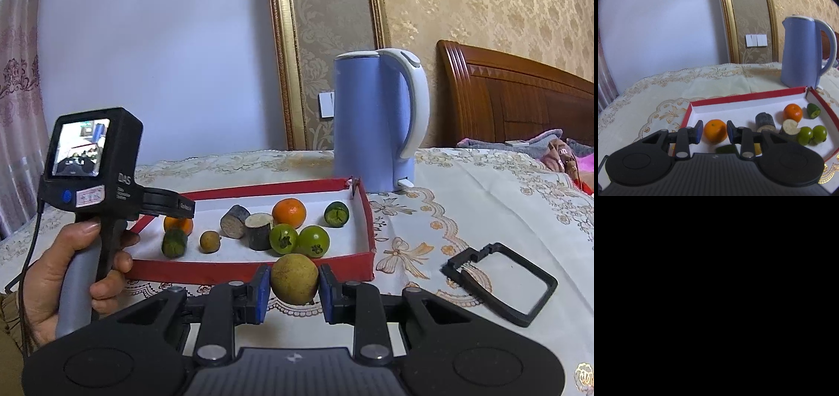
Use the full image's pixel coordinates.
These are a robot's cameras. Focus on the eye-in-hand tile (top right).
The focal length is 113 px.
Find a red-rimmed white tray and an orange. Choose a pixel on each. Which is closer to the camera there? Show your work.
Red-rimmed white tray: pixel (694, 109), depth: about 26.7 cm
Orange: pixel (715, 130), depth: about 17.6 cm
Compare the depths: 17.6 < 26.7
Closer: orange
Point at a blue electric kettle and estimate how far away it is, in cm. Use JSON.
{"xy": [802, 51], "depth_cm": 22.6}
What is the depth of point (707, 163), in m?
0.053
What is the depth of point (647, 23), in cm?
65.2
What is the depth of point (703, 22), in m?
0.714
